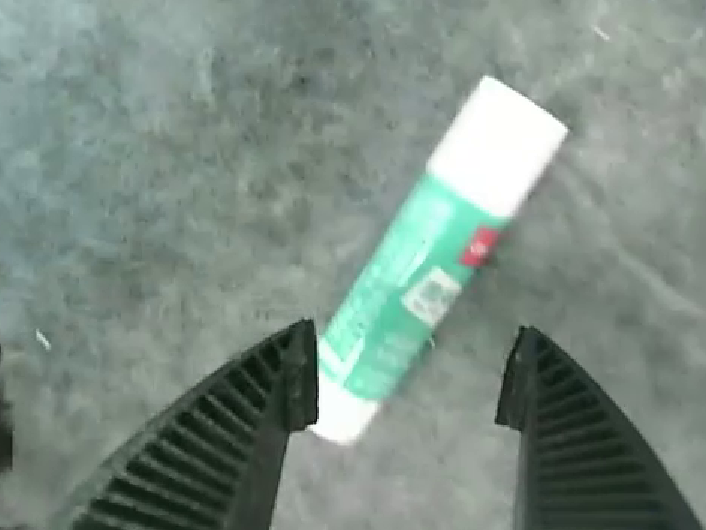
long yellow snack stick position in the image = not in this picture
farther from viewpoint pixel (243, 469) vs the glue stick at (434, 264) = the glue stick at (434, 264)
